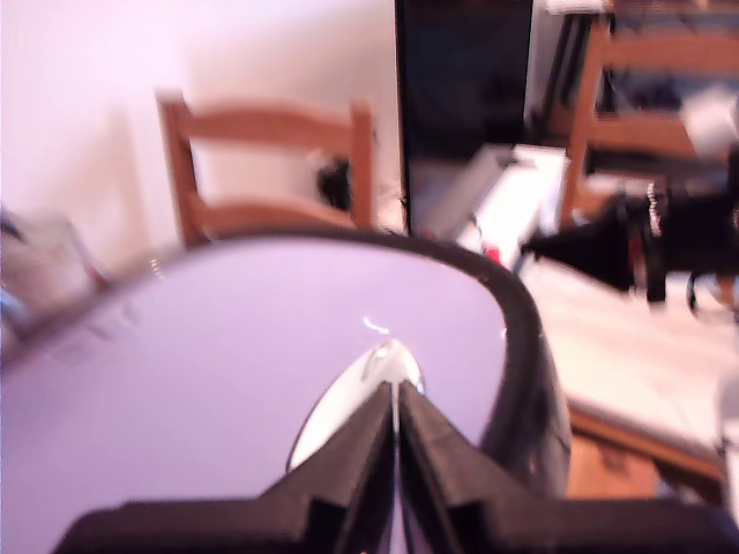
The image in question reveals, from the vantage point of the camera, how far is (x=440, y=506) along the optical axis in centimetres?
7.9

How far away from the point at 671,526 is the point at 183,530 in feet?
0.162

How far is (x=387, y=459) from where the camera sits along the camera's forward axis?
0.109 metres

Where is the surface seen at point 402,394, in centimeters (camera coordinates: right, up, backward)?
(0.7, -2.8, -12.1)

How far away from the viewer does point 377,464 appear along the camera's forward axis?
9.6 cm

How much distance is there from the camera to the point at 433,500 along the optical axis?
0.084m

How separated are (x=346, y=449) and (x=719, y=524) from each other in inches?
2.30

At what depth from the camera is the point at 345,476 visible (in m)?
0.086

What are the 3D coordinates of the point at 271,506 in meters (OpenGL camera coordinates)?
(-0.011, -0.026, -0.058)

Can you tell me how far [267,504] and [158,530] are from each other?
11 mm

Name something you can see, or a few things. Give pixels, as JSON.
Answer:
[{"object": "silver metal button", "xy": [346, 398]}]

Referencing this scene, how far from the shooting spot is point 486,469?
0.284 ft

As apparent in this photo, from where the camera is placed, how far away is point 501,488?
8.1cm

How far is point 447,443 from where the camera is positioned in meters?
0.096
